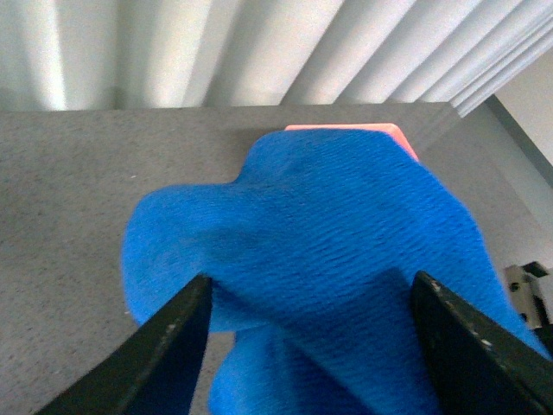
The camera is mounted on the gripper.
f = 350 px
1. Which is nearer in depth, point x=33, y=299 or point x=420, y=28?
Point x=33, y=299
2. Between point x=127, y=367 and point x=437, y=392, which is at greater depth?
Point x=437, y=392
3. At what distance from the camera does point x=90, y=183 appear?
~434 mm
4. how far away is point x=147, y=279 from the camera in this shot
~125 mm
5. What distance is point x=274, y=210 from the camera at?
~115 mm
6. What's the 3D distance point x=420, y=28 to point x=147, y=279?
~691 mm
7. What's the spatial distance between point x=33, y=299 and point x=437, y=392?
~386 mm
